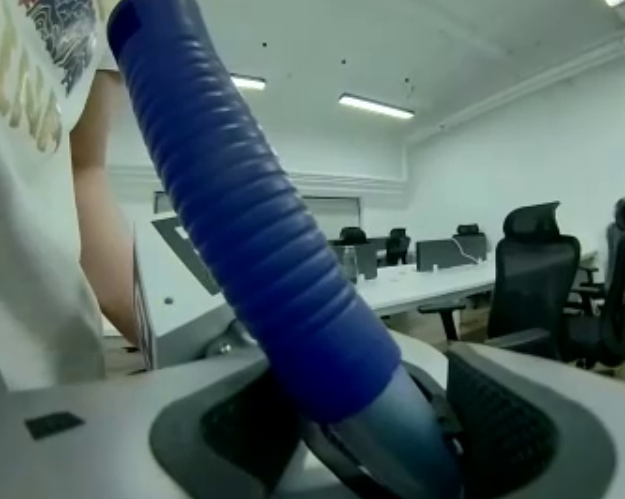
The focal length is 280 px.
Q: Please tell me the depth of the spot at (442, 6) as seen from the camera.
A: about 219 cm
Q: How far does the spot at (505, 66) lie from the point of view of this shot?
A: about 295 cm
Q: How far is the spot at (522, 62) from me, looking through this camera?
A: about 271 cm
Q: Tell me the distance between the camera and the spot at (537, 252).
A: about 106 cm
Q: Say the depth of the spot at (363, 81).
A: about 378 cm
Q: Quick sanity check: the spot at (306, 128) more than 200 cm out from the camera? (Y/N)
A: Y
